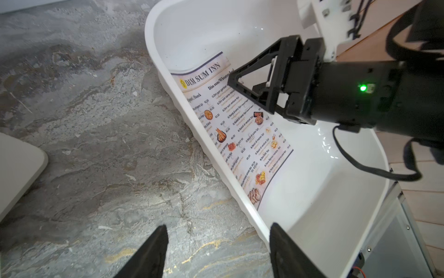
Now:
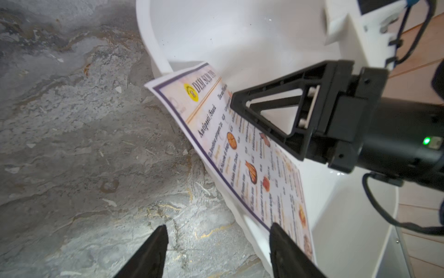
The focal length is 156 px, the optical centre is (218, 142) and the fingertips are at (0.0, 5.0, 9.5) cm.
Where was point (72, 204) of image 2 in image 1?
[105, 177]
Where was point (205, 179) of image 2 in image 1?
[205, 162]
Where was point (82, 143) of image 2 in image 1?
[110, 133]
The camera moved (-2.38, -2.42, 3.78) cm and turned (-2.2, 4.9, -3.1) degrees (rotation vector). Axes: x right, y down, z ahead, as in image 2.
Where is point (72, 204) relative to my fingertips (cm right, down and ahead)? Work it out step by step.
Same point in image 1: (105, 177)
Lens distortion: small
Without the rotation = (105, 177) rotated by (2.2, -4.9, 3.1) degrees = (82, 166)
Shift in y = 166 - 204 = -38 px
Pixels from centre = 166 - 142 = 24 px
Depth = (focal length * move down - pixels from centre * move ahead) / shift = (156 * (-2.42) - 24 * 3.78) / (-38) = (-377.52 - 90.72) / (-38) = -468.24 / (-38) = 12.3 cm
Right of the camera ≈ -11.5 cm
Down from the camera ≈ 4.6 cm
From the fingertips = (right, down, depth) - fingertips = (-11.5, 4.6, 12.3) - (0.0, 5.0, 9.5) = (-11.5, -0.4, 2.8) cm
Between the fingers? no
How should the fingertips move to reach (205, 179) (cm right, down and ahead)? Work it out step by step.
Same point in image 1: (205, 162)
Lens distortion: small
Without the rotation = (205, 162) rotated by (2.2, -4.9, 3.1) degrees = (191, 155)
Shift in y = 155 - 179 = -24 px
Pixels from centre = 155 - 142 = 13 px
Depth = (focal length * move down - pixels from centre * move ahead) / shift = (156 * (-2.42) - 13 * 3.78) / (-24) = (-377.52 - 49.14) / (-24) = -426.66 / (-24) = 17.8 cm
Right of the camera ≈ -1.4 cm
Down from the camera ≈ 4.0 cm
From the fingertips = (right, down, depth) - fingertips = (-1.4, 4.0, 17.8) - (0.0, 5.0, 9.5) = (-1.4, -1.0, 8.3) cm
Between the fingers? no
